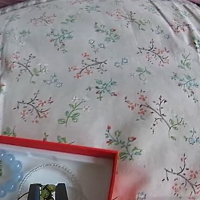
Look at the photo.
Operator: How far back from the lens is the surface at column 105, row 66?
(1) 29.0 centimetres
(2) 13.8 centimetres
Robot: (1) 29.0 centimetres
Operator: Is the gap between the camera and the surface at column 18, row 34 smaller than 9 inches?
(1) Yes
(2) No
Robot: (2) No
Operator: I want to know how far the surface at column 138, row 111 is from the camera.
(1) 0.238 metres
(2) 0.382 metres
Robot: (1) 0.238 metres
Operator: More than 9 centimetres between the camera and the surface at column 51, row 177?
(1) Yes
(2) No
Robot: (1) Yes
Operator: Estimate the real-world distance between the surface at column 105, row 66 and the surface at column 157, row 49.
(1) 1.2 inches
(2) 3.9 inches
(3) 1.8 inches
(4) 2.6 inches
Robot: (2) 3.9 inches
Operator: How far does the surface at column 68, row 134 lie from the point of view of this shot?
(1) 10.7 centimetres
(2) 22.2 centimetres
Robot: (2) 22.2 centimetres
